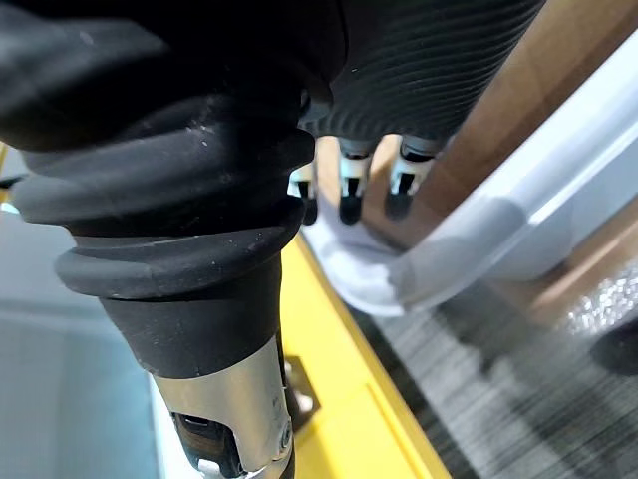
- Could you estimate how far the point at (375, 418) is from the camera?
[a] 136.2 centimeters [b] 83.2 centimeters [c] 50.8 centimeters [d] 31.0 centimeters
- [c] 50.8 centimeters
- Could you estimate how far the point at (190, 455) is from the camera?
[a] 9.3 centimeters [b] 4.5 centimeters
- [a] 9.3 centimeters
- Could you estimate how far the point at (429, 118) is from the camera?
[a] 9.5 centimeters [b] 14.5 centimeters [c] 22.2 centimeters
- [a] 9.5 centimeters
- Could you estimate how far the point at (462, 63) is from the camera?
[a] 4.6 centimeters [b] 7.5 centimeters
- [b] 7.5 centimeters
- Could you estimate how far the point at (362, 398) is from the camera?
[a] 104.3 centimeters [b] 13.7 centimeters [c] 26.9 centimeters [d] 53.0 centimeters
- [d] 53.0 centimeters
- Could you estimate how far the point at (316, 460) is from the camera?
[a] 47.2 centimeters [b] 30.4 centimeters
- [a] 47.2 centimeters
